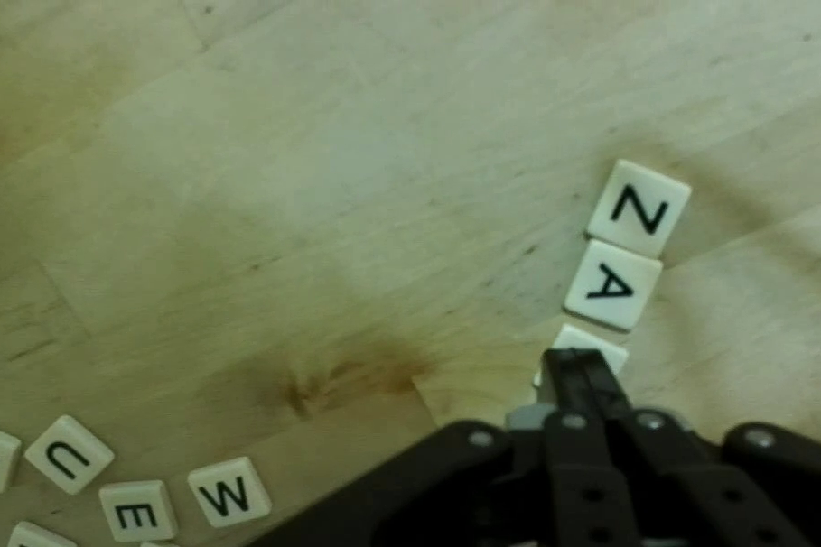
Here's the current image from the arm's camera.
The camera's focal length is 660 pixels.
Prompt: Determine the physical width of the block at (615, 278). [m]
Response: About 0.019 metres.

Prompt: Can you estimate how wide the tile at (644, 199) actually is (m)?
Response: About 0.019 metres.

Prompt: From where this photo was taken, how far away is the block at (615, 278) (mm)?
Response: About 163 millimetres.

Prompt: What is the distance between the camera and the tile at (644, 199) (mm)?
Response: About 156 millimetres.

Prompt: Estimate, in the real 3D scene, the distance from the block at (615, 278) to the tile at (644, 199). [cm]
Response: About 2.0 centimetres.

